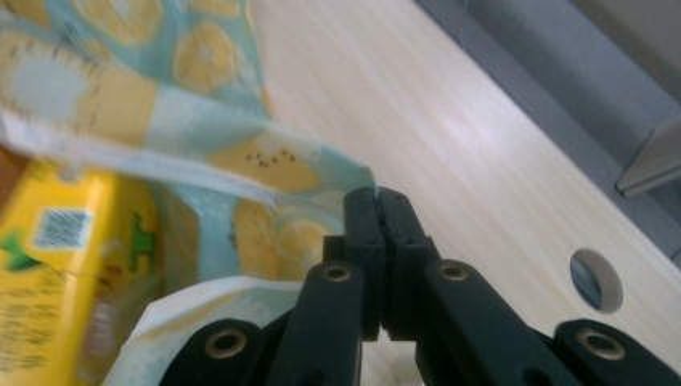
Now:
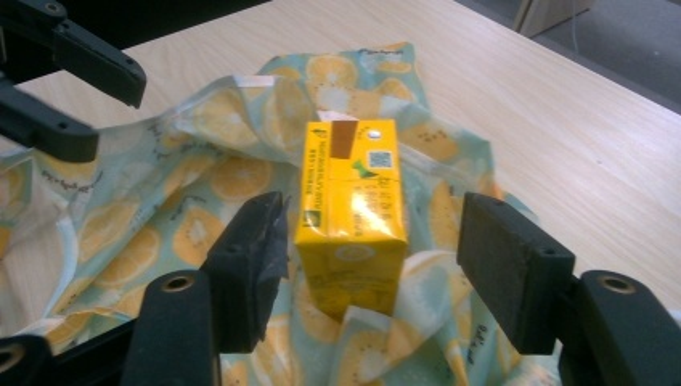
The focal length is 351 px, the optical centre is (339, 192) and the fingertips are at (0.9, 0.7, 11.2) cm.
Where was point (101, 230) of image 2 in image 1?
out of view
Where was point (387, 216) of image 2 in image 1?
[37, 361]
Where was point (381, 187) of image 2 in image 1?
[42, 293]
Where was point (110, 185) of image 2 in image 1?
out of view
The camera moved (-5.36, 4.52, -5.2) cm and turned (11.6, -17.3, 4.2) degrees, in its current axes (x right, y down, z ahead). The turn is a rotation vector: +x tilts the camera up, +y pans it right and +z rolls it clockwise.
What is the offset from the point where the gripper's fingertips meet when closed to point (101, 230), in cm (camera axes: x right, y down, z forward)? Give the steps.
Same point in image 1: out of view, so can't triangulate
Depth: about 24.4 cm
Right of the camera: about -16.7 cm
Down from the camera: about 2.7 cm
From the fingertips = (right, down, depth) - fingertips = (-16.7, 2.7, 24.4) - (0.9, 0.7, 11.2) = (-17.6, 2.0, 13.2) cm
Is that point where the fingertips would close? no
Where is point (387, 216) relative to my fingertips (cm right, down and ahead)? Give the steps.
Same point in image 1: (37, 361)
Lens distortion: small
Corrected for the turn = (37, 361) rotated by (-11.6, 17.3, -4.2) degrees = (178, 434)
Disparity in y = 434 - 216 = 218 px
Pixels from centre = 434 - 192 = 242 px
Depth = (focal length * move down - pixels from centre * move ahead) / disparity = (351 * 4.52 - 242 * (-5.2)) / 218 = (1586.52 - (-1258.4)) / 218 = 2844.92 / 218 = 13.1 cm
Right of the camera = (x - centre x) * depth / focal length = (387 - 339) * 13.1 / 351 = 1.8 cm
Down from the camera = (y - centre y) * depth / focal length = (216 - 192) * 13.1 / 351 = 0.9 cm
From the fingertips = (right, down, depth) - fingertips = (1.8, 0.9, 13.1) - (0.9, 0.7, 11.2) = (0.9, 0.2, 1.9) cm
Is that point where the fingertips would close? no
